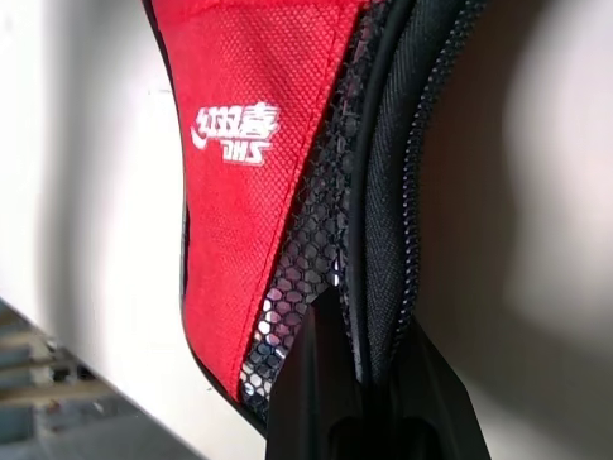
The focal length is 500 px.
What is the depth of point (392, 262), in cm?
10.1
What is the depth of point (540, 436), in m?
0.138
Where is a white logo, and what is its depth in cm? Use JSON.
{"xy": [243, 129], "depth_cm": 12.6}
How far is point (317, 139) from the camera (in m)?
0.112
